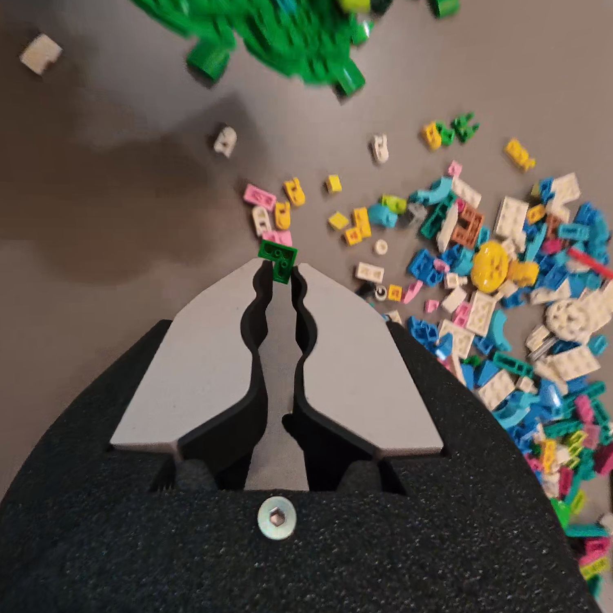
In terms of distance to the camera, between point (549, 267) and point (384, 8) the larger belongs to point (549, 267).
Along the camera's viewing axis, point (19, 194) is 13.9cm out.
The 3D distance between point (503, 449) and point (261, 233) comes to 13.7cm.
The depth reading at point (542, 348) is 23.3cm.
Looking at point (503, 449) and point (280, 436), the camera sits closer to point (503, 449).
